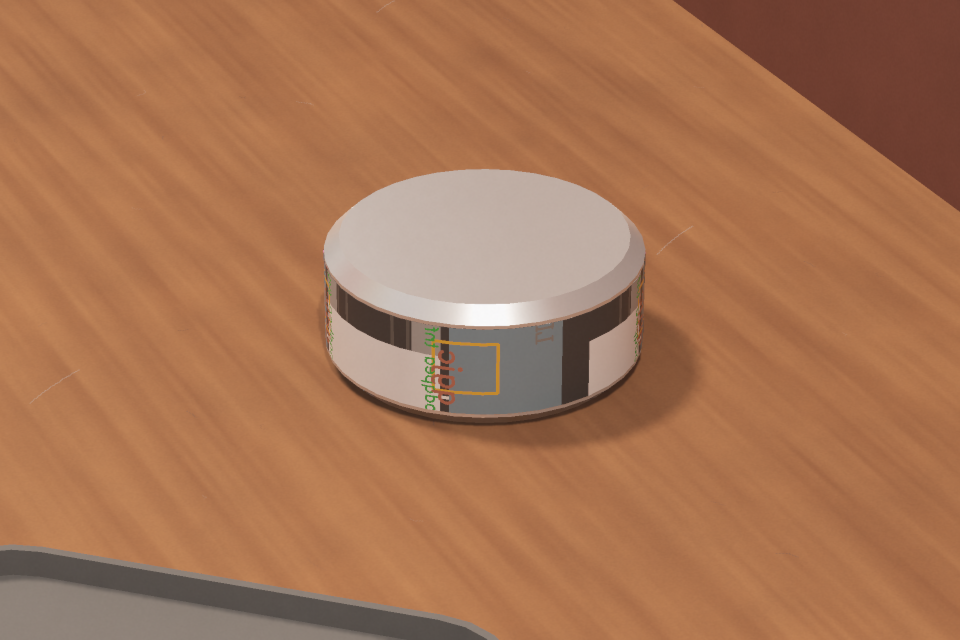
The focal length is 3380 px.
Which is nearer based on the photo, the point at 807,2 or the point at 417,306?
the point at 417,306

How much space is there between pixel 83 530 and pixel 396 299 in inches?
3.97

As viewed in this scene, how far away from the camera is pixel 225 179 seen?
3.274 feet

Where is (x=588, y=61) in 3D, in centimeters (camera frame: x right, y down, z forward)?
(3.4, -8.2, 107.1)

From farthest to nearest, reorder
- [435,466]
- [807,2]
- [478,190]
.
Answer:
[807,2]
[478,190]
[435,466]

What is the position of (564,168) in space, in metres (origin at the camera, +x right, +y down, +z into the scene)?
(0.025, -0.045, 1.005)

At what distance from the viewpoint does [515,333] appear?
0.859 meters

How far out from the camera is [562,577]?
813 millimetres

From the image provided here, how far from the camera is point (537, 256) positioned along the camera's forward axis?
882mm

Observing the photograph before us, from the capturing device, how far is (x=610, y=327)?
875 millimetres

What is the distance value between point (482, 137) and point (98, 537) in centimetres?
24.2

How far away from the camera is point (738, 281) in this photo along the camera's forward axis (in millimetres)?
944

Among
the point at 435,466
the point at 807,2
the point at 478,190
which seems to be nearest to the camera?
the point at 435,466

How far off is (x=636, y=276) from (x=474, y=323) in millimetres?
50

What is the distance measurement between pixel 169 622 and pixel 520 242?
158mm

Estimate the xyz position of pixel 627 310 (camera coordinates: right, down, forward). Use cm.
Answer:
(3.8, -0.2, 88.0)

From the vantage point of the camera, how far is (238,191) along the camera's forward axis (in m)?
0.991

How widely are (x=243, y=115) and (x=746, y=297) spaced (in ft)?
0.610

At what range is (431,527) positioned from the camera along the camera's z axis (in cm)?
83.2

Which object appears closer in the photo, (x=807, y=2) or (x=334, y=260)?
(x=334, y=260)

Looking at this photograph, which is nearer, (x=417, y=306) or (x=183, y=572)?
(x=183, y=572)

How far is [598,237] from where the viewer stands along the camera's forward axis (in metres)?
0.891
